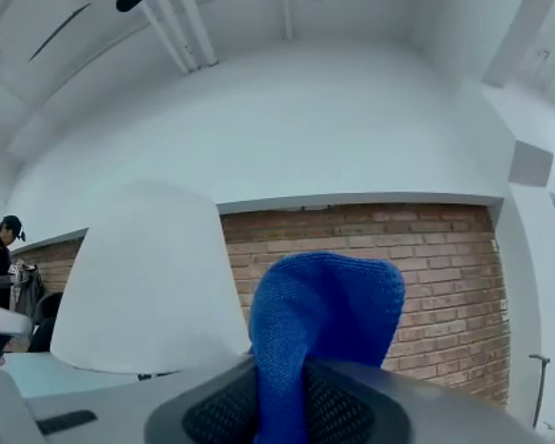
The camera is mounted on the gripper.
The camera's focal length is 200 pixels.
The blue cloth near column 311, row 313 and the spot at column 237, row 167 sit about 922 millimeters from each other.
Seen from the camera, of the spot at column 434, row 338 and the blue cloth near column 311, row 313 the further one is the spot at column 434, row 338.
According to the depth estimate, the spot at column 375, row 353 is 86 millimeters from the camera.
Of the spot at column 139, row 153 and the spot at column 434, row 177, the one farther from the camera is the spot at column 139, row 153.
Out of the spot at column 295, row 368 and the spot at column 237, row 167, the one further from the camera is the spot at column 237, row 167.
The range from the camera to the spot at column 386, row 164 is 838 millimeters.
